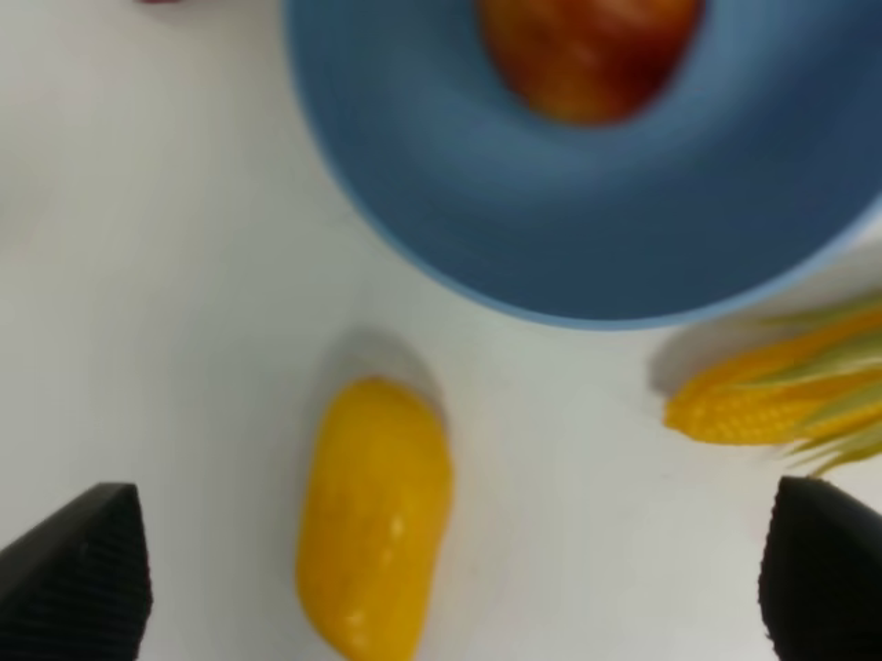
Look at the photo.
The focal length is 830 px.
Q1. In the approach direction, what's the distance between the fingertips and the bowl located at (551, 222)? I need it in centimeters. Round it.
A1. The gripper's remaining advance to be level with the bowl located at (551, 222) is 22 centimeters.

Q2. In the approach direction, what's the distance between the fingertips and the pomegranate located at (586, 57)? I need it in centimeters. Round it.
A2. The gripper's remaining advance to be level with the pomegranate located at (586, 57) is 19 centimeters.

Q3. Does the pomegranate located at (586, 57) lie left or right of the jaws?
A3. Relative to the gripper, the pomegranate located at (586, 57) is on the right.

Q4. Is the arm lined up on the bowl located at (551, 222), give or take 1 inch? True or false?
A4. False.

